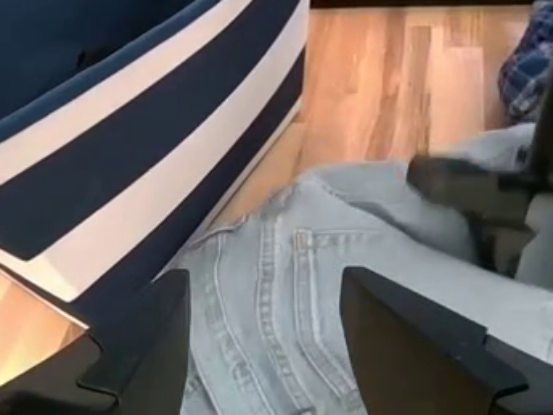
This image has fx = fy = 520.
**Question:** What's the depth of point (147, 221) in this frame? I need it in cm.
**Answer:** around 40 centimeters

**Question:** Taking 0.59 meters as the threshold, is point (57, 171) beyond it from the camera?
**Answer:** nope

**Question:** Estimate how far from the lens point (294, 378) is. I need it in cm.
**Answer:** around 36 centimeters

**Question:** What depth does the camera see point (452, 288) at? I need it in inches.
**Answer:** around 13 inches

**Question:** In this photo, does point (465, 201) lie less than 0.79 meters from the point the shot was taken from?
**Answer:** yep

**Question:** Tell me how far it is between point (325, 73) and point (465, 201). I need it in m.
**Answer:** around 0.37 meters

